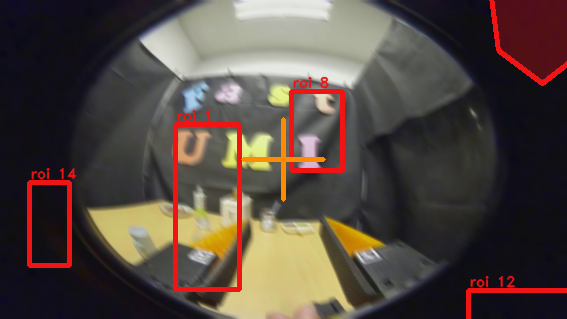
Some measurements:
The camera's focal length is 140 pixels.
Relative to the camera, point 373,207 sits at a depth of 77.6 cm.
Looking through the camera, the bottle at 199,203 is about 61.6 cm away.
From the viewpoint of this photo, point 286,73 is 116.8 cm away.
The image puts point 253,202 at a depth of 89.3 cm.
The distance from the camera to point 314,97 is 109.4 cm.
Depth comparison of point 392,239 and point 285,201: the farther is point 285,201.
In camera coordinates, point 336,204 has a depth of 92.5 cm.
